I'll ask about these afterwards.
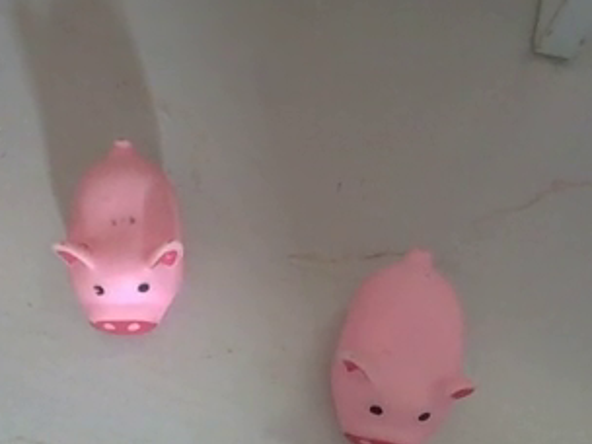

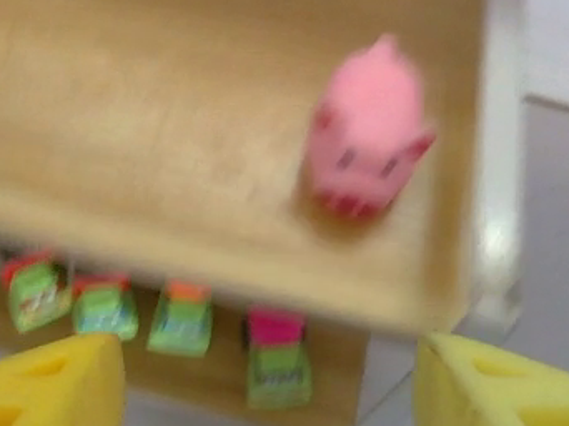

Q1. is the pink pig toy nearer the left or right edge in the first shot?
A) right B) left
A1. B

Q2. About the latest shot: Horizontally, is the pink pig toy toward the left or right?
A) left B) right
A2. B

